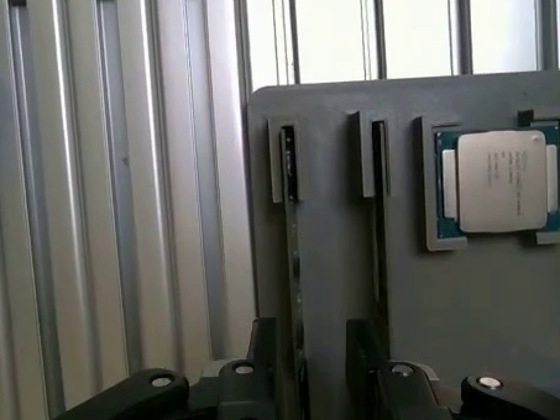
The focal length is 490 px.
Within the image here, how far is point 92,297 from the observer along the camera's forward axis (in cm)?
23.0

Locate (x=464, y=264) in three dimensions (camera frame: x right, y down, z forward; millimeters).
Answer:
(83, 25, 221)

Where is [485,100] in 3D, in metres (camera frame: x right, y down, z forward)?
(0.091, -0.049, 0.216)

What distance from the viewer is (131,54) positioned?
221 millimetres

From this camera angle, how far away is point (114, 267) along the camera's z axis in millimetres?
229

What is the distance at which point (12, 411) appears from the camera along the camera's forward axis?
232mm

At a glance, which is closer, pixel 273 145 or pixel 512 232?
pixel 273 145

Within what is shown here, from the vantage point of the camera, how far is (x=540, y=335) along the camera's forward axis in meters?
0.225

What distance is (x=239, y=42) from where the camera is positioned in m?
0.221

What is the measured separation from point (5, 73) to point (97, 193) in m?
0.070

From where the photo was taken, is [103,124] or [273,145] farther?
[103,124]

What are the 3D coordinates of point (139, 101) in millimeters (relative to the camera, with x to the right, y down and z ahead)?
(-65, -50, 223)

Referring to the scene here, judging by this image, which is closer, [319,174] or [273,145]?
[273,145]

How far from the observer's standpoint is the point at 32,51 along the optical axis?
219 mm

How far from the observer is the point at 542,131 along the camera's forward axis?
8.06 inches

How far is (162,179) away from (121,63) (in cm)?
5.7

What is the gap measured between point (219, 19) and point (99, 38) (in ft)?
0.185

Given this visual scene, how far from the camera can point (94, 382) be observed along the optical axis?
0.232 meters

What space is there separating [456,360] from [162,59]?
193 millimetres

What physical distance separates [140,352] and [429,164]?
159 mm

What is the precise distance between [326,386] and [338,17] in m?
0.169
